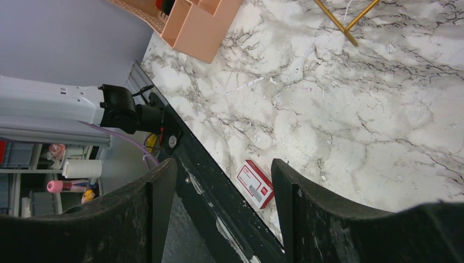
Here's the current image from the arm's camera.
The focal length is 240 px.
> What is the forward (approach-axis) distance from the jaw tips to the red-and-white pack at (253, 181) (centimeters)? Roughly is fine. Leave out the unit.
9
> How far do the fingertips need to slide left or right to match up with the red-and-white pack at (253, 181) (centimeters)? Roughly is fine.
4 right
